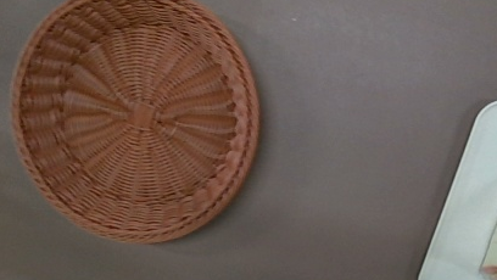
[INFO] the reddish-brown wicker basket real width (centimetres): 29.0
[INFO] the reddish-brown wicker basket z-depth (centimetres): 57.2
